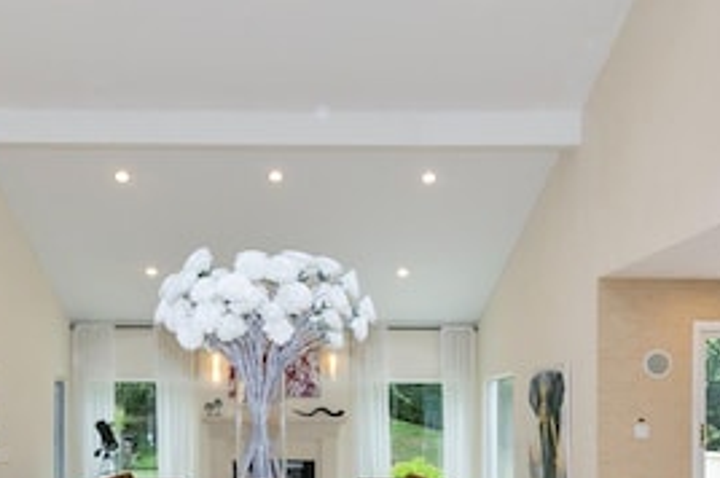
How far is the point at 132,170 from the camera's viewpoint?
927cm

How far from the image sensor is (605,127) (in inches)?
330

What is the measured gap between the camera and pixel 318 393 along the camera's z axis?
500 inches

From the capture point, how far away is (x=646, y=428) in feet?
28.4

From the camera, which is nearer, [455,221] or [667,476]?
[667,476]

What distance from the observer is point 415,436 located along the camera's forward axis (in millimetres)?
13118

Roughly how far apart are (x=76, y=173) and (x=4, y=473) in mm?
2899

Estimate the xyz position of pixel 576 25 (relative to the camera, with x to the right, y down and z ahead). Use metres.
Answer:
(1.58, -1.57, 7.97)

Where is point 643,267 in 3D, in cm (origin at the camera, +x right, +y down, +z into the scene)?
(215, 23, 816)

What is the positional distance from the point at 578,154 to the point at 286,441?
5413mm

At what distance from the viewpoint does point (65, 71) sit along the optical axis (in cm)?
806

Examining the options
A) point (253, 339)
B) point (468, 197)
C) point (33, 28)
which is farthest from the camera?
point (468, 197)

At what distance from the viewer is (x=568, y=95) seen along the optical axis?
872 centimetres

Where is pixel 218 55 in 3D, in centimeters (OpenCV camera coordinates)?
(-110, -141, 799)

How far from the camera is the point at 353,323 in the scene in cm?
416

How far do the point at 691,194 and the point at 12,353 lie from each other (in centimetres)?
640

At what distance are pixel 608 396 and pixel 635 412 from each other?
10.5 inches

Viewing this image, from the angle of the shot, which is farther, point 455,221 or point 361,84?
point 455,221

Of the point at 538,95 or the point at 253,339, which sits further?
the point at 538,95

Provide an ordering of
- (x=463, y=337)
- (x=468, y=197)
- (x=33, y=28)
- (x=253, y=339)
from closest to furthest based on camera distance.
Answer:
(x=253, y=339), (x=33, y=28), (x=468, y=197), (x=463, y=337)

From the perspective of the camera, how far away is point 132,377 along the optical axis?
12.8 m

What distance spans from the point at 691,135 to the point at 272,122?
3.34 m

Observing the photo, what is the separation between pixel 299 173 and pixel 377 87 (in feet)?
4.50
